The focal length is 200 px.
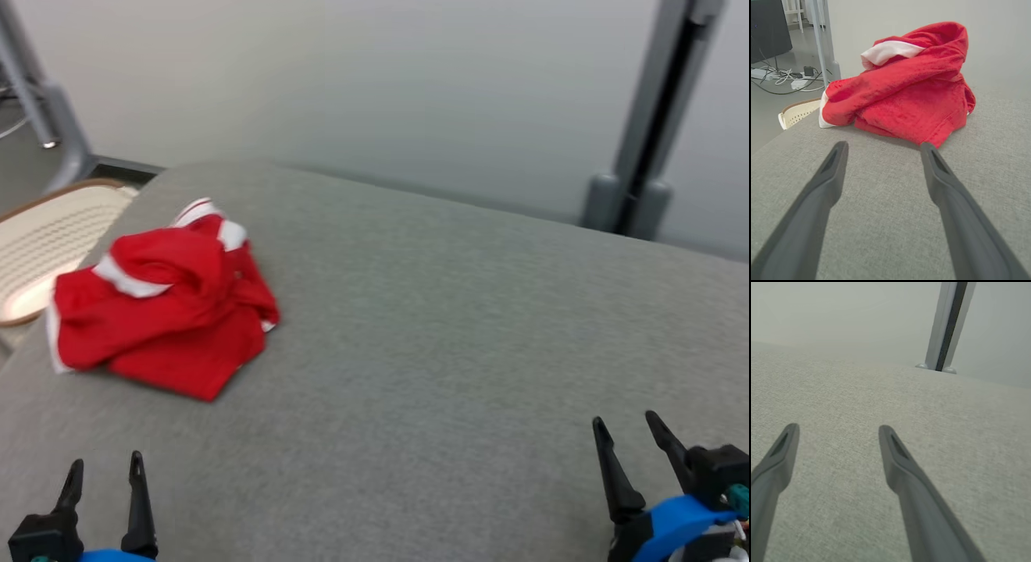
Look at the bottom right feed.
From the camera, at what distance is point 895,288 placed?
0.54 meters

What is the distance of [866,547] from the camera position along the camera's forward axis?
0.424 ft

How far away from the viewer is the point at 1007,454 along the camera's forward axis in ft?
0.69

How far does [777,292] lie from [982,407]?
733mm

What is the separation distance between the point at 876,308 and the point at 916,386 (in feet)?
1.33

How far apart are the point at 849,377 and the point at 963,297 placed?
0.40m

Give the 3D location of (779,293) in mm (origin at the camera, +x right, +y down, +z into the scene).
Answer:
(-370, -442, 614)

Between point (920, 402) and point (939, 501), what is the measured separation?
0.20 meters

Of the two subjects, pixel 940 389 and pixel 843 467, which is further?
pixel 940 389

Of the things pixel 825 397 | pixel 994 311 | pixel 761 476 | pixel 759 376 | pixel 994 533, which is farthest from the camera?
pixel 994 311

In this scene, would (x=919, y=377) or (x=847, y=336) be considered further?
(x=847, y=336)

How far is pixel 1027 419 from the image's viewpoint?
0.26 m

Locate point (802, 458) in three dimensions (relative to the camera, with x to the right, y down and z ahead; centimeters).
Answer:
(-7.8, 3.3, 17.1)

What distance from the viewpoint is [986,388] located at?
311 mm

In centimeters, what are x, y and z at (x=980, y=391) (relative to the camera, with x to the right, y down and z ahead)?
(11.6, -4.1, 30.3)

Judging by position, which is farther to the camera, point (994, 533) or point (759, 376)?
point (759, 376)

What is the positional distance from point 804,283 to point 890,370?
0.50m

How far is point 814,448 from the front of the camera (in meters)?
0.18

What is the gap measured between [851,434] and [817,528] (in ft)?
0.31

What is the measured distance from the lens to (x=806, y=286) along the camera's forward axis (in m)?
0.58

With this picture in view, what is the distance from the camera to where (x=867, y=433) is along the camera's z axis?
8.11 inches

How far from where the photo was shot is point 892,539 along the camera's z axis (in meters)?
0.14

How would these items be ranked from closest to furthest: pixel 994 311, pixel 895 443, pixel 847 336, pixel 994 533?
pixel 895 443 < pixel 994 533 < pixel 994 311 < pixel 847 336
